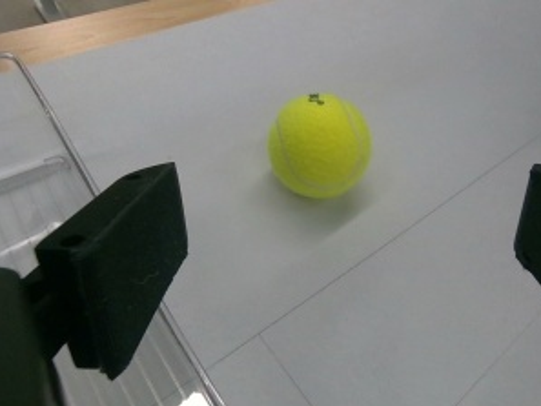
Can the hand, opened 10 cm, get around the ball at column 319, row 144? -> yes
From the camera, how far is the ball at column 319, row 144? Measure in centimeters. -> 22.6 cm
